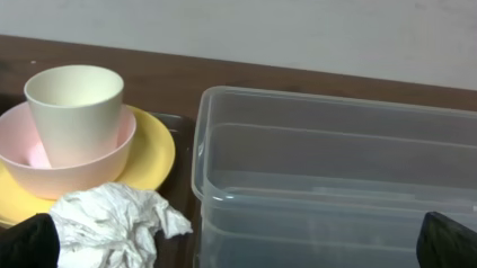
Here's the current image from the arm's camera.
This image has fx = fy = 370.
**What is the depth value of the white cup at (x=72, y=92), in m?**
0.322 m

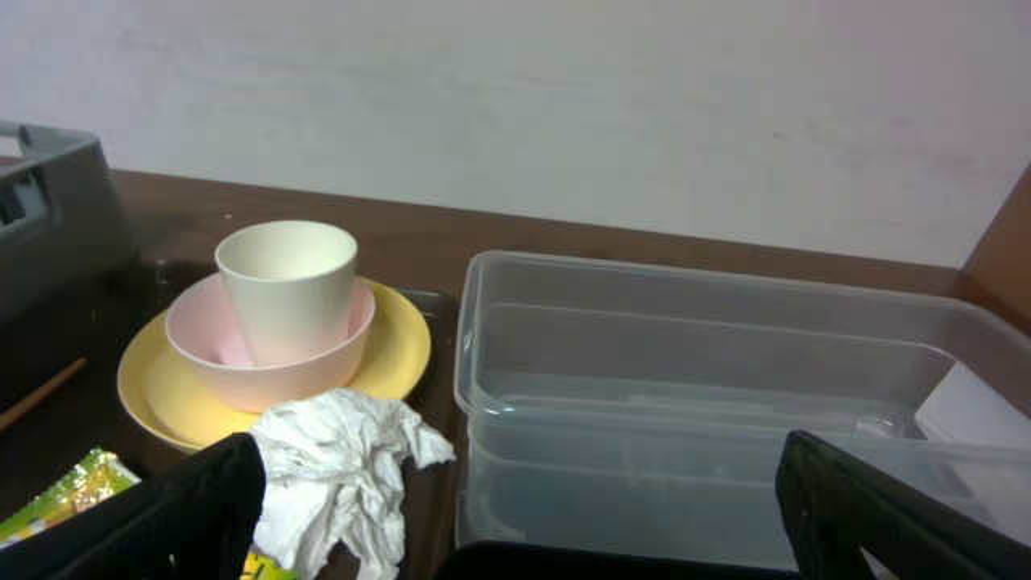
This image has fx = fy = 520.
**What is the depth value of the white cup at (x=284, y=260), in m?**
0.322 m

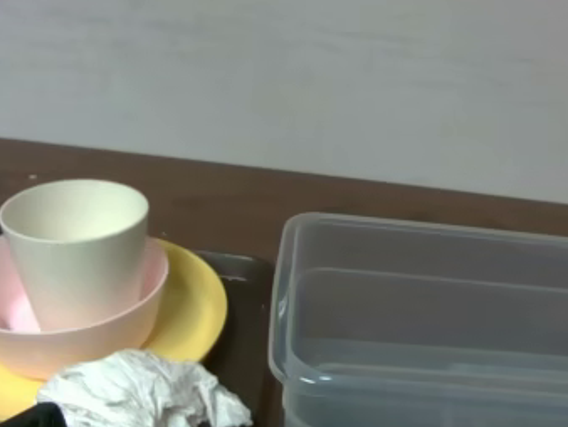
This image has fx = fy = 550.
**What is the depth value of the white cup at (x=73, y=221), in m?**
0.316 m

